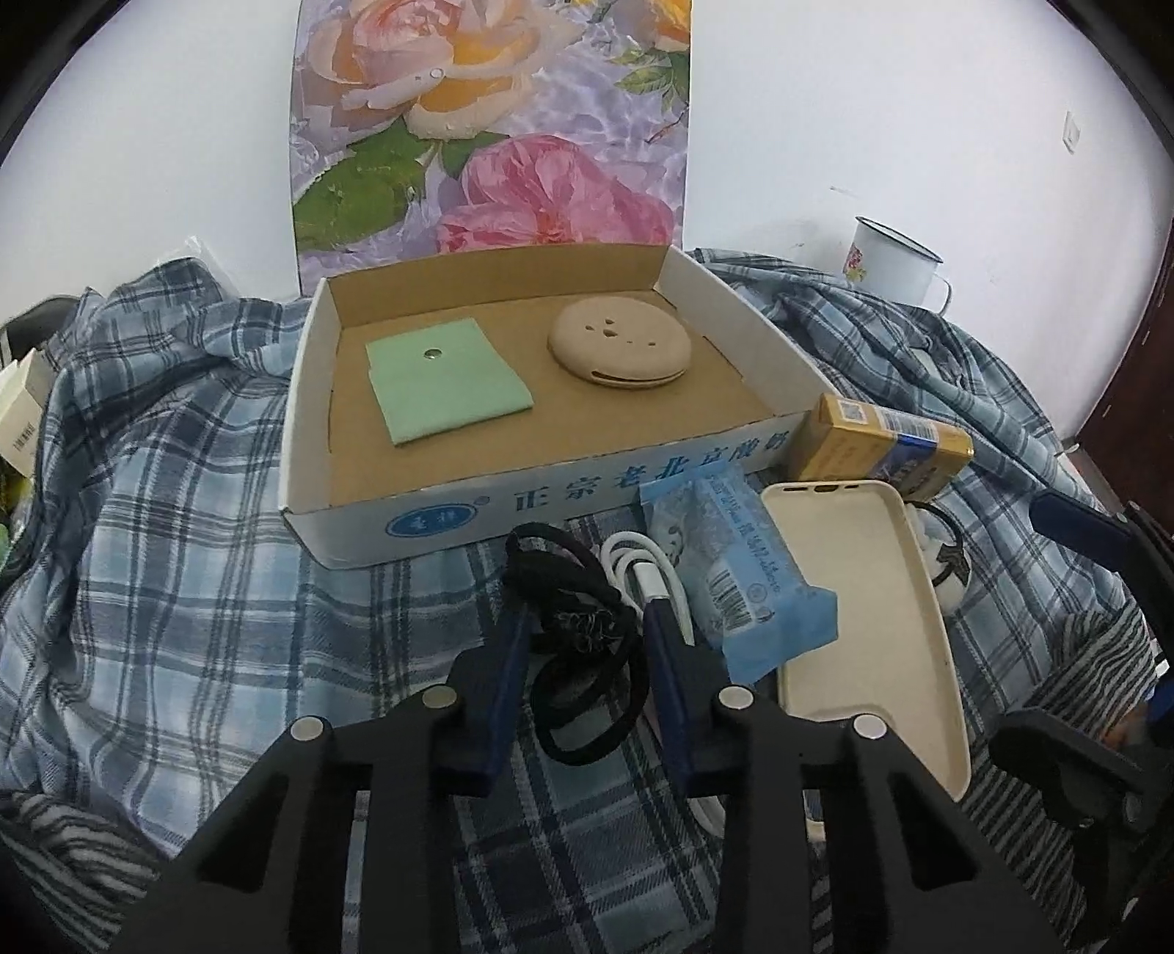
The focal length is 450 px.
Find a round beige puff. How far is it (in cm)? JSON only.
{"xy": [621, 343], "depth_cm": 23.8}
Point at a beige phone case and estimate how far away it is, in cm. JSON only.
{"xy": [866, 632], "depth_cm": 13.9}
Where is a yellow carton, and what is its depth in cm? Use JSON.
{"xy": [888, 441], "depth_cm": 15.7}
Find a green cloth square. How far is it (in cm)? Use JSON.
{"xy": [445, 379], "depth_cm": 21.5}
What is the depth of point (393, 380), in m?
0.21
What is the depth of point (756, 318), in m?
0.23
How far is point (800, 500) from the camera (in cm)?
18.2
